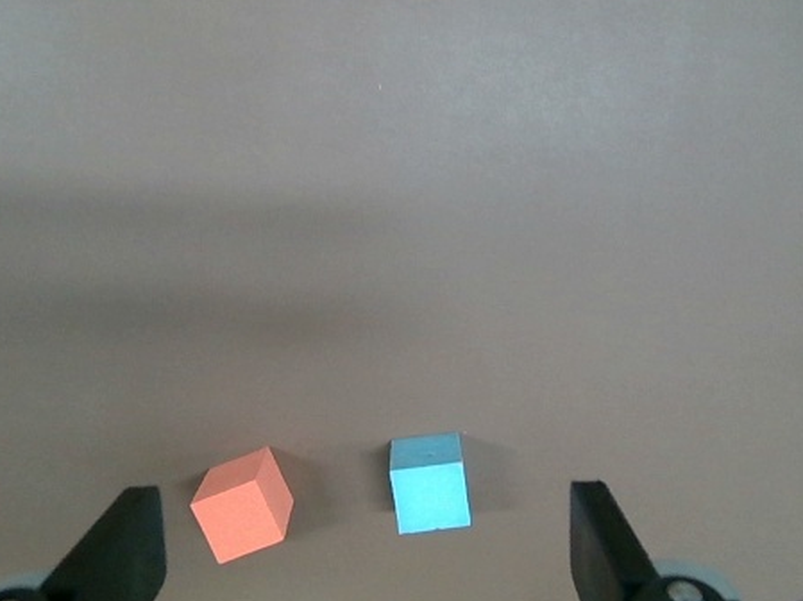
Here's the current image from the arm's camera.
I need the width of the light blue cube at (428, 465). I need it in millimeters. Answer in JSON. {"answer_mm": 61}
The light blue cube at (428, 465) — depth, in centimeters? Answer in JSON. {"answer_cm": 57.3}
